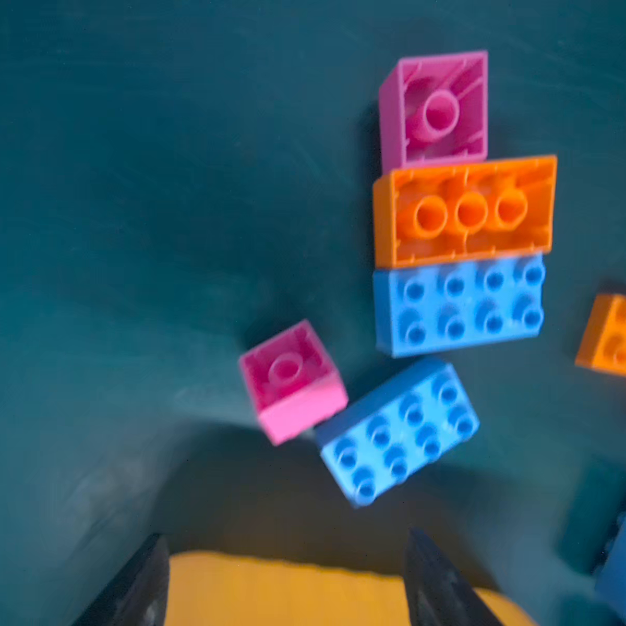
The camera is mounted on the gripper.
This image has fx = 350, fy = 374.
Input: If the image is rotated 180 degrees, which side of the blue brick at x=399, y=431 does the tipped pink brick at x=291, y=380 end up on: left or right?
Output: Right
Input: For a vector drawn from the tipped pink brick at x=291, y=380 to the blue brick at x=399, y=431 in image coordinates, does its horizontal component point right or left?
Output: Right
